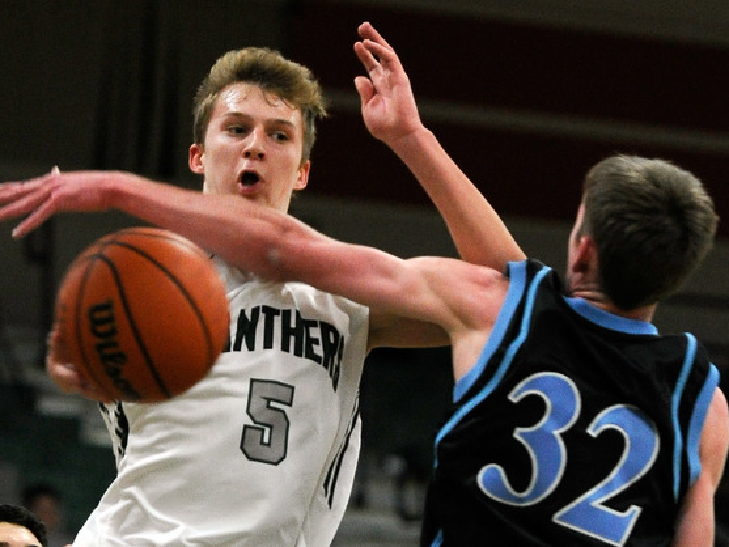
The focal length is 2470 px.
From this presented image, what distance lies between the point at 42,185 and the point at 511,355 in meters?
1.13

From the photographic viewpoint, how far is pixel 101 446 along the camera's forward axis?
19.1 metres

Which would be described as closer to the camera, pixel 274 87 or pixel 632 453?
pixel 632 453

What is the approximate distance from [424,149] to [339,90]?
16675 mm

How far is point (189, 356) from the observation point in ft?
17.5

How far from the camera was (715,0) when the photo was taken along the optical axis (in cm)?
2189

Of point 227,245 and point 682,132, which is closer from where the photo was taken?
point 227,245

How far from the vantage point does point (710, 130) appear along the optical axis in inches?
925

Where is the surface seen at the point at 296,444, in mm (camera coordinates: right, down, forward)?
(-164, 412, 5957)

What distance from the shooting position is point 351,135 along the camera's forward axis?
22.7 metres

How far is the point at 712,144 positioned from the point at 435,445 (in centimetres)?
1854

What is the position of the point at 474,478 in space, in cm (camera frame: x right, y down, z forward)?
(23, 43, 519)

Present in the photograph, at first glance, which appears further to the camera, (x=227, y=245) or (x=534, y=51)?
(x=534, y=51)

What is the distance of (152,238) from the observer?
553 cm

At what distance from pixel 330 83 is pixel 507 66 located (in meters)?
1.71

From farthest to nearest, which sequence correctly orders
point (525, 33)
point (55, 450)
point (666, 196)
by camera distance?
point (525, 33) > point (55, 450) > point (666, 196)

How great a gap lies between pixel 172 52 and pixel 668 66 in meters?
4.75

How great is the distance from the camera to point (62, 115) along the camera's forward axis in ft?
70.9

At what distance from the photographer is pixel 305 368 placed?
19.8 feet

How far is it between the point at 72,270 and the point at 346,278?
2.08ft

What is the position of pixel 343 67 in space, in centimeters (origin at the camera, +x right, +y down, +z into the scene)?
(-19, -187, 2240)

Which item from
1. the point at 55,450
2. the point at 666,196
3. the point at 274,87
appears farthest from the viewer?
the point at 55,450

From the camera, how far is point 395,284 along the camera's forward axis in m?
5.39
